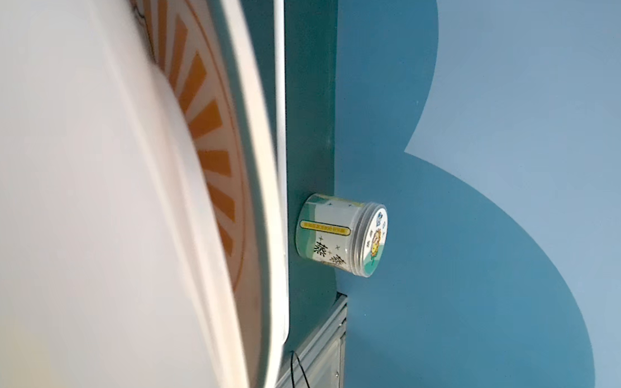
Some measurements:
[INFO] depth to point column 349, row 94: 0.565 m.
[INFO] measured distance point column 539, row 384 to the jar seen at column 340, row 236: 0.366 m.
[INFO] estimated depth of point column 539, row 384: 0.595 m.
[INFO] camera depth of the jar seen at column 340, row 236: 0.461 m.
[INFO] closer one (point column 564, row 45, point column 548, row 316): Point column 564, row 45.
